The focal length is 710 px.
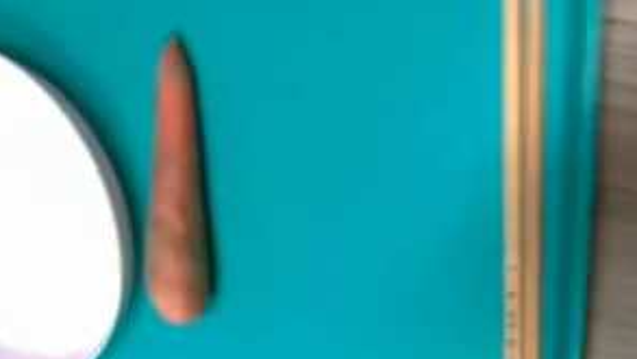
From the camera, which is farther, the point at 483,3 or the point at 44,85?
the point at 44,85

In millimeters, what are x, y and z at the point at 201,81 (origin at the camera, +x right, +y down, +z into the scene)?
(-51, -44, 340)

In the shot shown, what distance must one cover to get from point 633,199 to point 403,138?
9.7cm

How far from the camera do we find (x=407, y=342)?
316 millimetres

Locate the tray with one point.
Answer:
[361,116]

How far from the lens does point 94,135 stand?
1.187 ft

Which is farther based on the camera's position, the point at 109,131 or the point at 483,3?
the point at 109,131

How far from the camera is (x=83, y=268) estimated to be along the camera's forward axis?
39.1cm

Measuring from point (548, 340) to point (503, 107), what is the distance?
0.325 ft

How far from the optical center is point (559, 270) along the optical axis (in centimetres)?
27.4

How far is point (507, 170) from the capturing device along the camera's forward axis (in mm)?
278

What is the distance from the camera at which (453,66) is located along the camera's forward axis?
28.2 centimetres

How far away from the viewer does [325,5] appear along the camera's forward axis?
30.4 centimetres

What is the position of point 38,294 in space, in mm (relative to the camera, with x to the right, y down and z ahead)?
(-150, 64, 412)

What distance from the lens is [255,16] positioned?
0.320 m

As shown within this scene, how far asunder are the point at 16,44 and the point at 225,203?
137mm

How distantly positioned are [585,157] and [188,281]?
0.615ft

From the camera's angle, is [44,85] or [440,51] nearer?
[440,51]
